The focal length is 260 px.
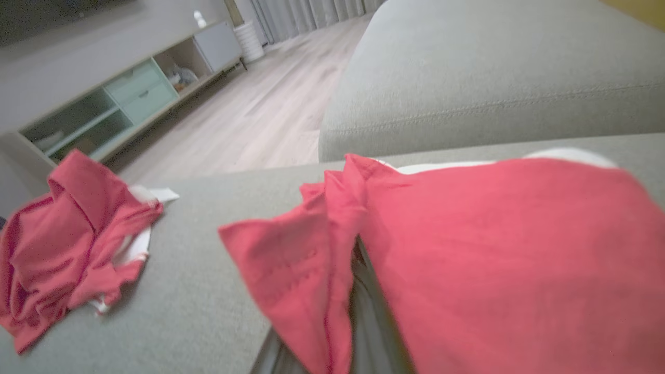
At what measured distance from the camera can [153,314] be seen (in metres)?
0.202

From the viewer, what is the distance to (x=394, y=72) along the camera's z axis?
1.473 feet

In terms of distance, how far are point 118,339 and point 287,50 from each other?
10.461 ft

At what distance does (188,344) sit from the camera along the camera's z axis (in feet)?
0.562

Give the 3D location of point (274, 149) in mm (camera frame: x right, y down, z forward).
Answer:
(-280, -278, 1210)

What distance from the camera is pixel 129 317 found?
207 millimetres

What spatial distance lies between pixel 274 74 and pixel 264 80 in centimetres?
10.9

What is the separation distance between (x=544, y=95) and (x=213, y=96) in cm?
260.3

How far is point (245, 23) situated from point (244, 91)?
137.0cm

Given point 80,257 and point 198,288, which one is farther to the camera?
point 80,257

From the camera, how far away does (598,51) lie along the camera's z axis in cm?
32.1

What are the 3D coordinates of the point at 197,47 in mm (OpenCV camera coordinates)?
(-1167, -1383, 2151)

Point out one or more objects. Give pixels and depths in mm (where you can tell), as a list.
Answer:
- shorts (493, 250)
- low cabinet (104, 104): 1657 mm

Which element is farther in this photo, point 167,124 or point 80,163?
point 167,124

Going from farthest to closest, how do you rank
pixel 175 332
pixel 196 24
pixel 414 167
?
pixel 196 24
pixel 414 167
pixel 175 332

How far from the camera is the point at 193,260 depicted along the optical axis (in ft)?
0.765

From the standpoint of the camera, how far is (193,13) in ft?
8.011

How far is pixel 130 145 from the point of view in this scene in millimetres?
2117
